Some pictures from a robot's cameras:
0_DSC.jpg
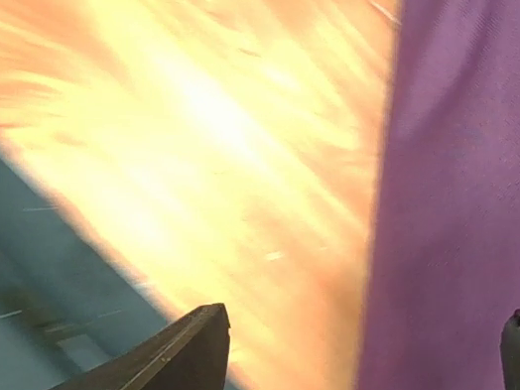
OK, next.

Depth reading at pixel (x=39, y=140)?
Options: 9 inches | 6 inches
9 inches

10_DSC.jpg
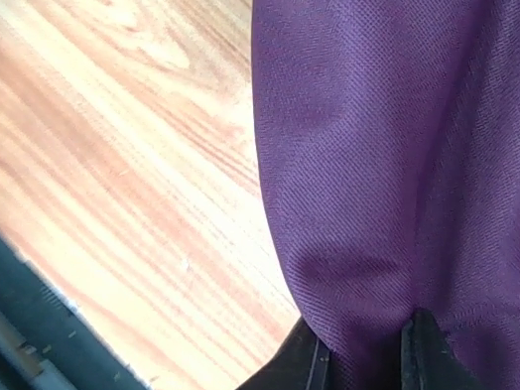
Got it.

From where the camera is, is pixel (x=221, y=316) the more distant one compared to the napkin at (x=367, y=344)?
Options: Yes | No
Yes

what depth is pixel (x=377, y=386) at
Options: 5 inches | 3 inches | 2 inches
5 inches

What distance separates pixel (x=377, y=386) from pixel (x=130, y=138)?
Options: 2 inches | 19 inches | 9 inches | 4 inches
4 inches

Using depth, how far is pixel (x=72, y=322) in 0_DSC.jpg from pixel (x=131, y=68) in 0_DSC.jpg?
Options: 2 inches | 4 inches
4 inches

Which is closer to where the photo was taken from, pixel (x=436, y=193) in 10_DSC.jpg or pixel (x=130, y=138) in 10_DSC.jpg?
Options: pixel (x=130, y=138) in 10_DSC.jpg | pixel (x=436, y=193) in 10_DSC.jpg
pixel (x=436, y=193) in 10_DSC.jpg

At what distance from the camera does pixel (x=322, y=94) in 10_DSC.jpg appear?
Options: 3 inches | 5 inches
5 inches

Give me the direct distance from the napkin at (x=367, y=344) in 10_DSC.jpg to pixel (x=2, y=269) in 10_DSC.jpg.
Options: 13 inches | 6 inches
6 inches

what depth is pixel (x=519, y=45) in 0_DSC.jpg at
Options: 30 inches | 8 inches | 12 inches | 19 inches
8 inches

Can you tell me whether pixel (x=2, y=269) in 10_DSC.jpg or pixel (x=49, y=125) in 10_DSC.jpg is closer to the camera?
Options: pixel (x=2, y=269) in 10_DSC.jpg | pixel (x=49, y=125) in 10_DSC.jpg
pixel (x=49, y=125) in 10_DSC.jpg

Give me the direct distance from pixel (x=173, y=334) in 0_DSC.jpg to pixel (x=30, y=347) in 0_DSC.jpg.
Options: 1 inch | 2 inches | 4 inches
4 inches

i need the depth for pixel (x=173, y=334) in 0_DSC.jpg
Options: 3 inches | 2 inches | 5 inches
5 inches

